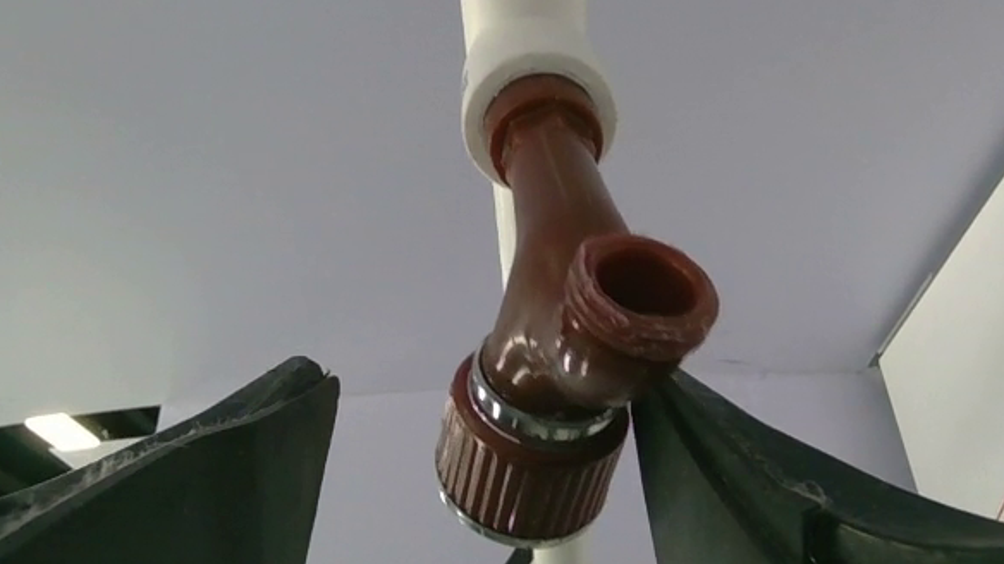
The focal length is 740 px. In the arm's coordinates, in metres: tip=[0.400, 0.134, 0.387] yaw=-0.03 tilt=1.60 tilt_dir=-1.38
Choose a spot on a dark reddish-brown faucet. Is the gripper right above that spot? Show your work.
Dark reddish-brown faucet: pixel (609, 306)
Going straight down, the gripper lands at: (482, 369)
Error right in the picture ≈ -0.055 m (measured parallel to the ground, though from here the point appears right of the landing spot)
Error up in the picture ≈ 0.013 m
Picture right, in the arm's axes = (cos(yaw), sin(yaw)) = (cos(-0.03), sin(-0.03)) = (1.000, -0.030)
Picture up, in the arm's axes = (-sin(yaw), cos(yaw)) = (0.030, 1.000)
Move = error right × picture right + error up × picture up = -0.055 × (1.000, -0.030) + 0.013 × (0.030, 1.000) = (-0.055, 0.015) m
Target = tip + move = (0.400, 0.134) + (-0.055, 0.015) = (0.345, 0.149) m
Length of the move = √((-0.055)² + 0.015²) = 0.057 m
Lined up (within 0.02 m)? 0.057 ≥ 0.02, so no
